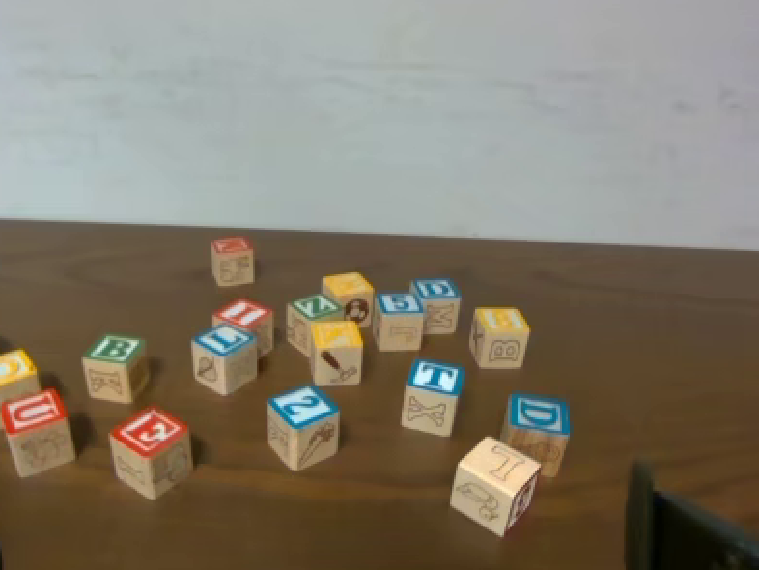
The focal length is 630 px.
<question>Which thirds line could the yellow-topped cube at (x=8, y=381) reach without crossing the centre of the frame: right or left?</question>
<answer>left</answer>
<question>To get the yellow-topped cube at (x=8, y=381) sliding toward the blue-lettered cube at (x=304, y=416), which side of it do I hit, left or right, camera view?</question>
<answer>left</answer>
<question>To increase the gap between the blue-lettered cube at (x=304, y=416) and the red-lettered cube at (x=149, y=439) by moving only the blue-lettered cube at (x=304, y=416), do I sweep it right or left in the image?</question>
<answer>right</answer>
<question>If the red-lettered cube at (x=149, y=439) must leave the photo by the nearest side, which way does it travel, right or left?</question>
<answer>left</answer>
